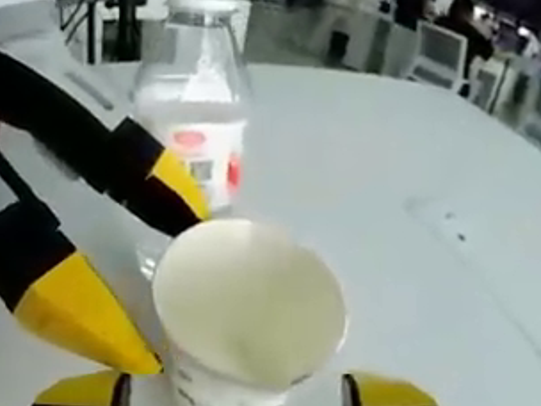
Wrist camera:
Which is further off, the spot at pixel 493,221 or the bottle @ 196,105? Answer in a sentence.
Answer:
Between the spot at pixel 493,221 and the bottle @ 196,105, the one lying at greater depth is the spot at pixel 493,221.
Distance from the bottle @ 196,105 to the cup @ 246,319? Answer in inches. Answer in a sentence.
Answer:
Measured in 3D, the distance from the cup @ 246,319 to the bottle @ 196,105 is 3.6 inches.
Is the gap between the camera and the spot at pixel 497,339 smaller than 20 inches? Write 1 for yes and 0 for no.
Answer:
1
